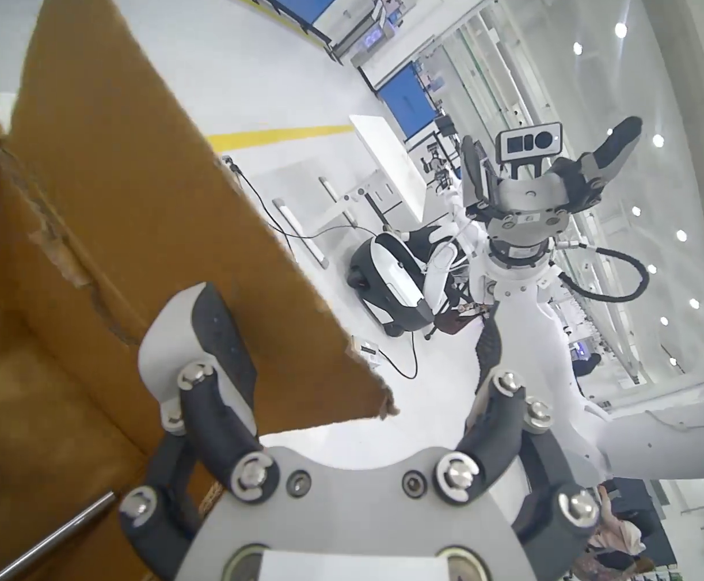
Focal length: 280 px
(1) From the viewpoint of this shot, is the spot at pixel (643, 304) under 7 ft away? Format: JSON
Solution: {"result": false}
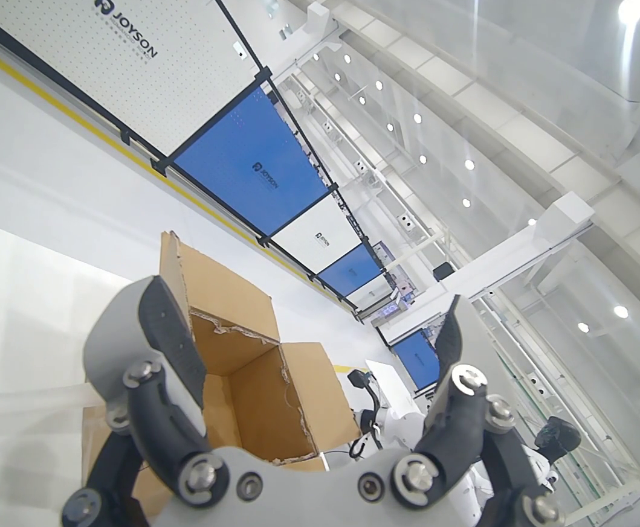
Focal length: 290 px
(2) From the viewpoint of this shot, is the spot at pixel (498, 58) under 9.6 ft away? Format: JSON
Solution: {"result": false}
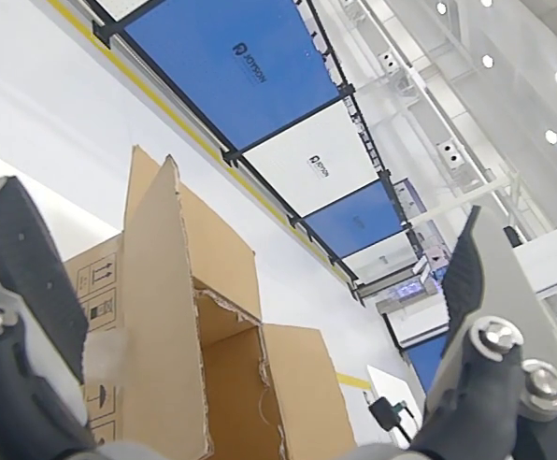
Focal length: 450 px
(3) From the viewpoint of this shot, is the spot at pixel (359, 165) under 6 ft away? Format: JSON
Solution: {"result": false}
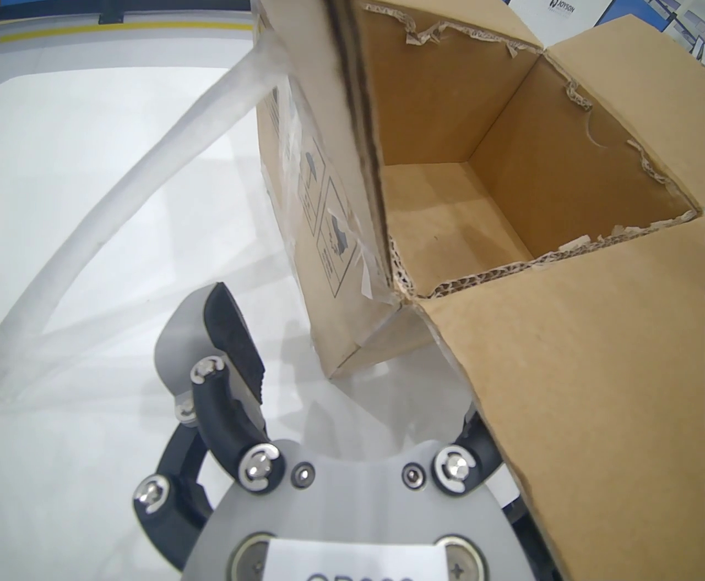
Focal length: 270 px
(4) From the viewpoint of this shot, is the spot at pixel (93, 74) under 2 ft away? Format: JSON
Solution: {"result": true}
